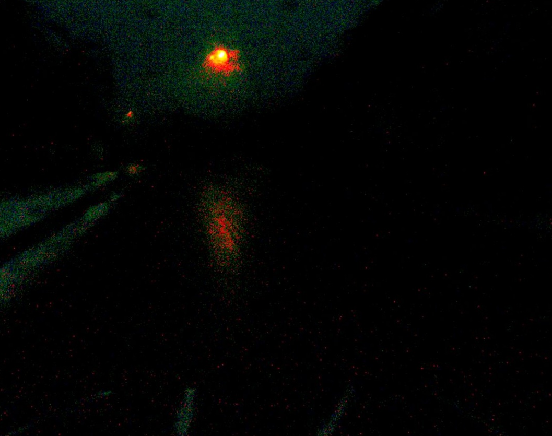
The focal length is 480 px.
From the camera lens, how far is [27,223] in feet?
29.3

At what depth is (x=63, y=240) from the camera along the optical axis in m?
7.65

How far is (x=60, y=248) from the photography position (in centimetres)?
702

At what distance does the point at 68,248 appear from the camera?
7173 mm

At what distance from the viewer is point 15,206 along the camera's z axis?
1137 centimetres

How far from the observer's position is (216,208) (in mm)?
12421

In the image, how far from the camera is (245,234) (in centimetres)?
889
